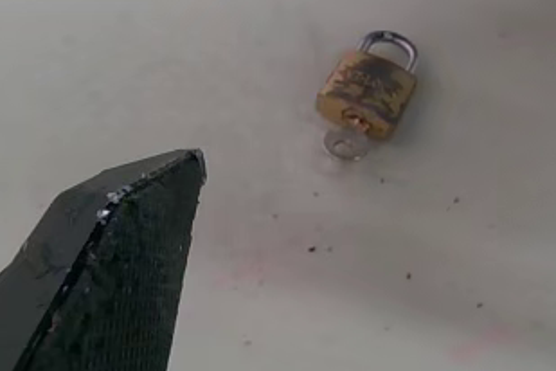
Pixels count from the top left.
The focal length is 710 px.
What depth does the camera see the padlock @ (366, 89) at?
It's about 201 millimetres away.
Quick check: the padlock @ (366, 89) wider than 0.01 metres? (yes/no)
yes
